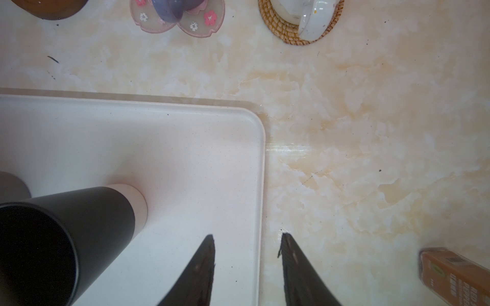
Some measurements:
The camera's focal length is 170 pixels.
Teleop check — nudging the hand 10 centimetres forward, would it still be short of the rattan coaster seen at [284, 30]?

yes

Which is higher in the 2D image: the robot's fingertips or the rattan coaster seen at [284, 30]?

the rattan coaster seen at [284, 30]

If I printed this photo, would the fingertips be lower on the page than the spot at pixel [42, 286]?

no

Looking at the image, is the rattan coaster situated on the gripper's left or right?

right

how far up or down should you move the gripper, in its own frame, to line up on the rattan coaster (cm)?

up: 11.5 centimetres

